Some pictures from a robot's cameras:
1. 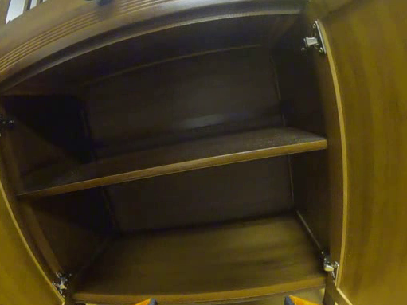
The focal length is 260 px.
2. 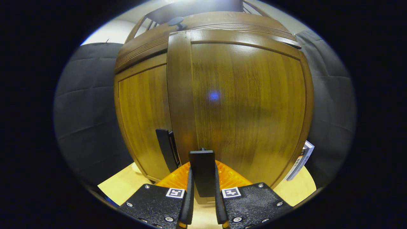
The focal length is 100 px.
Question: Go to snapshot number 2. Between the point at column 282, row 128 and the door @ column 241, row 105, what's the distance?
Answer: 4 inches

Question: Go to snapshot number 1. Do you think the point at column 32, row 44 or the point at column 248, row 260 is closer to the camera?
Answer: The point at column 32, row 44

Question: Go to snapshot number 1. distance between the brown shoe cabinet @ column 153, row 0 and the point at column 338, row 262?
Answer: 20 inches

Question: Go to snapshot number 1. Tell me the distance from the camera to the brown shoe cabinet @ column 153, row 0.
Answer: 12 inches

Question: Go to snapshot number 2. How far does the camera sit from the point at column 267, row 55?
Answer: 4 inches

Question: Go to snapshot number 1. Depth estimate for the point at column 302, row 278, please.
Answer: 15 inches

